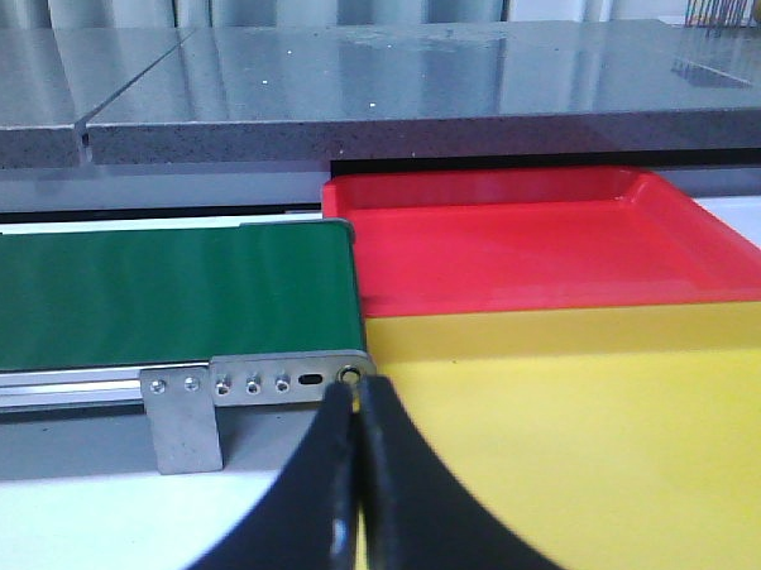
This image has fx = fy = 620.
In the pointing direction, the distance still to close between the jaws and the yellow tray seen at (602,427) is 0.198 meters.
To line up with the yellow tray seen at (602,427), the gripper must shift right.
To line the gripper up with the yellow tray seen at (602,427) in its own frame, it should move 0.135 meters to the right and 0.140 meters down.
